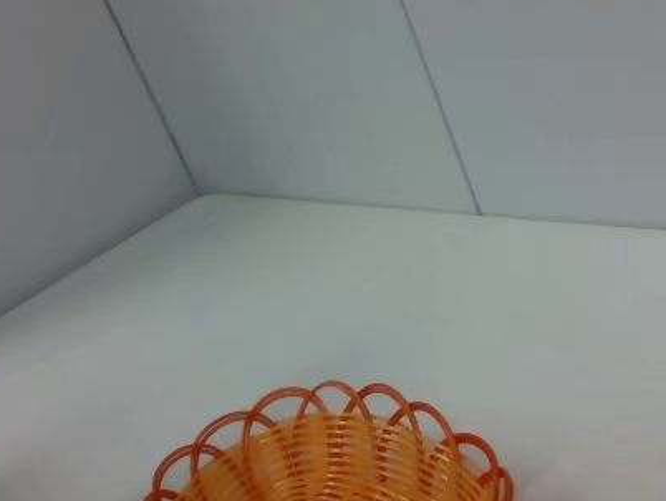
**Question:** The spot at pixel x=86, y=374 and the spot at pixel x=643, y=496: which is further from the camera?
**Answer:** spot at pixel x=86, y=374

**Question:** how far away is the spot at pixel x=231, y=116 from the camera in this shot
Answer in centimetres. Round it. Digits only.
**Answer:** 87

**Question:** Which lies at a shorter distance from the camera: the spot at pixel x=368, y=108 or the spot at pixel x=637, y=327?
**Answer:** spot at pixel x=637, y=327

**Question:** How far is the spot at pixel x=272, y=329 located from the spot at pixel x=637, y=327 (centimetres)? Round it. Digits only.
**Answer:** 25

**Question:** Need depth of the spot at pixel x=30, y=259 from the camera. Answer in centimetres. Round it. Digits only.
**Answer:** 92

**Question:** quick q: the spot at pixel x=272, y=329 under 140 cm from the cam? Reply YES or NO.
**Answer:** YES

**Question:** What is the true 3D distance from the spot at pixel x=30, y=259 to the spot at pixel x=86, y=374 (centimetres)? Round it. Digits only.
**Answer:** 24

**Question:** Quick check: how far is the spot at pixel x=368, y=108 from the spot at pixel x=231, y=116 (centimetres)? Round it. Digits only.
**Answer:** 20

